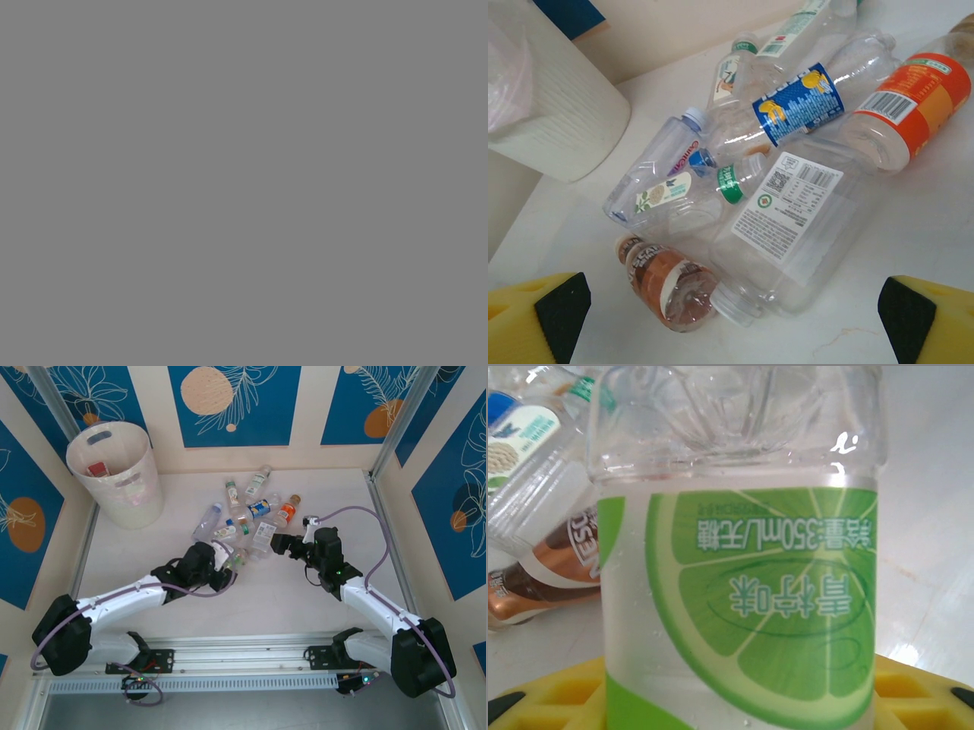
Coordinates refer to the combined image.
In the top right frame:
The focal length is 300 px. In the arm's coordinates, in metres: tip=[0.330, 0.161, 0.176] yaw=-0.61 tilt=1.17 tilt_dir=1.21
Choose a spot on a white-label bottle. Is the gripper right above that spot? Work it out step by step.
White-label bottle: pixel (792, 219)
Spot straight below the gripper: (851, 351)
Gap right in the picture ≈ -0.014 m
Gap up in the picture ≈ 0.083 m
Picture right, in the arm's axes = (cos(yaw), sin(yaw)) = (cos(-0.61), sin(-0.61)) = (0.820, -0.573)
Picture up, in the arm's axes = (-sin(yaw), cos(yaw)) = (0.573, 0.820)
Move = gap right * picture right + gap up * picture up = -0.014 * (0.820, -0.573) + 0.083 * (0.573, 0.820) = (0.036, 0.076) m
New position = tip + move = (0.330, 0.161) + (0.036, 0.076) = (0.366, 0.237) m
Length of the move = sqrt(0.036^2 + 0.076^2) = 0.084 m
Lined up (within 0.02 m)? 0.084 >= 0.02, so no
